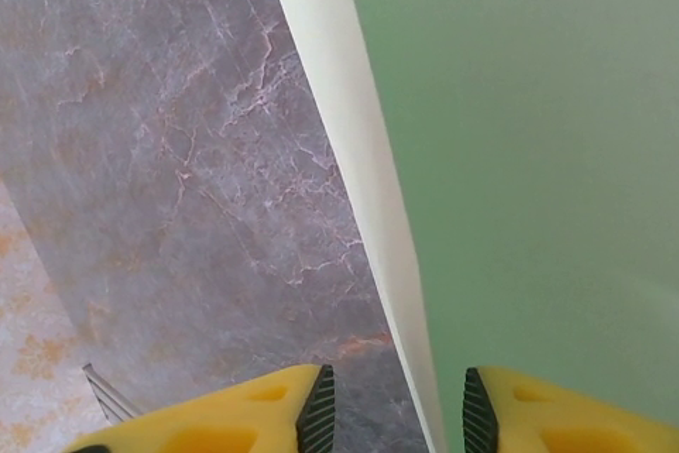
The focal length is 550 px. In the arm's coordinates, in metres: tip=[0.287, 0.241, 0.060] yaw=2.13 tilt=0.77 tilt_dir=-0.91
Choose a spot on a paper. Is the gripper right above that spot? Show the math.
Paper: pixel (541, 219)
Spot straight below the gripper: (535, 271)
Error right in the image ≈ 0.000 m
Error up in the image ≈ 0.013 m
Image right, in the arm's axes = (cos(yaw), sin(yaw)) = (cos(2.13), sin(2.13)) = (-0.531, 0.848)
Image up, in the arm's axes = (-sin(yaw), cos(yaw)) = (-0.848, -0.531)
Move = error right * image right + error up * image up = 0.000 * (-0.531, 0.848) + 0.013 * (-0.848, -0.531) = (-0.011, -0.007) m
New position = tip + move = (0.287, 0.241) + (-0.011, -0.007) = (0.276, 0.234) m
Distance to move = sqrt((-0.011)^2 + (-0.007)^2) = 0.013 m
Lined up (within 0.02 m)? 0.013 < 0.02, so yes
